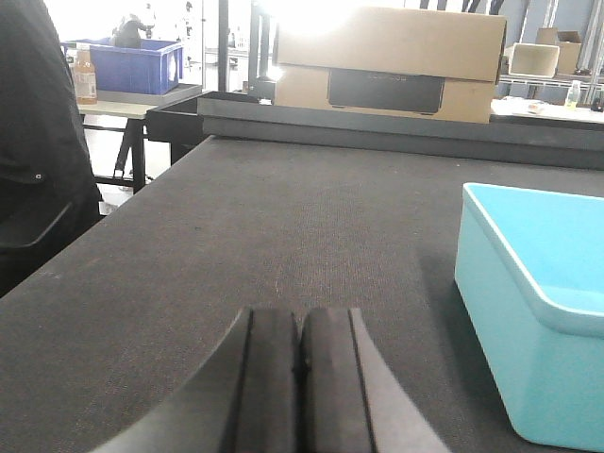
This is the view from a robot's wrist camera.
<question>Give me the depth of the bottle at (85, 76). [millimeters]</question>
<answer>Roughly 1354 mm.</answer>
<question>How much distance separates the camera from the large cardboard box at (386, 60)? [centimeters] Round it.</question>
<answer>Roughly 93 cm.</answer>
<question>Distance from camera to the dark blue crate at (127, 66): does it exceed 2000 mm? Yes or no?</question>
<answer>No.</answer>
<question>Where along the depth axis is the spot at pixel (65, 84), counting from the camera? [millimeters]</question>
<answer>Roughly 918 mm.</answer>
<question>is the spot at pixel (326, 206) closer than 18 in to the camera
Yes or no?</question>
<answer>No.</answer>
